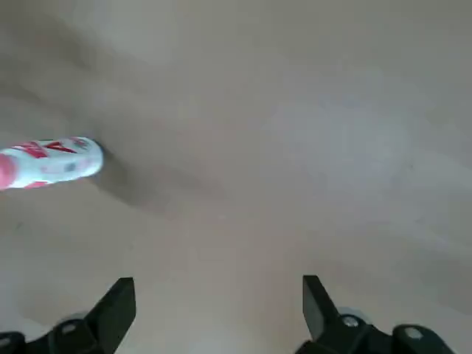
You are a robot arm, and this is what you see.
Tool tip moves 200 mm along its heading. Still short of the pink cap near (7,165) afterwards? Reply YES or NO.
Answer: NO
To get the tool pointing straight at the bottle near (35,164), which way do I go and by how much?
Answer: left 231 mm; up 50 mm
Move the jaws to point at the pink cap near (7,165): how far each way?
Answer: left 238 mm; up 51 mm
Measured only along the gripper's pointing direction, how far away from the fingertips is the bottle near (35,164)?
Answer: 186 mm
